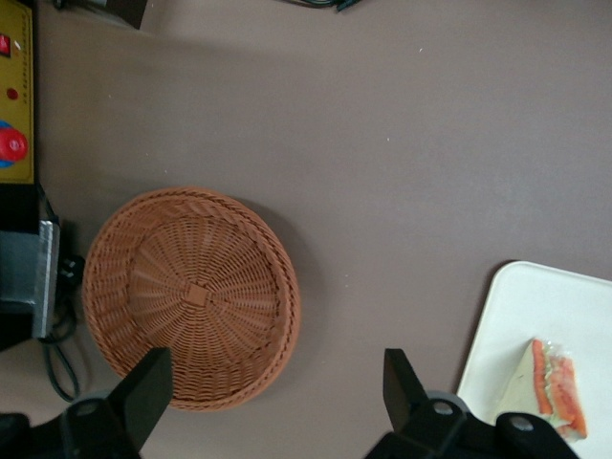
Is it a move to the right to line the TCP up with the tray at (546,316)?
yes

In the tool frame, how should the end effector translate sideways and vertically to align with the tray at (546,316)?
12.3 inches right, 3.9 inches down

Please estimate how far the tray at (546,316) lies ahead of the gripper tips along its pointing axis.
about 11.2 inches

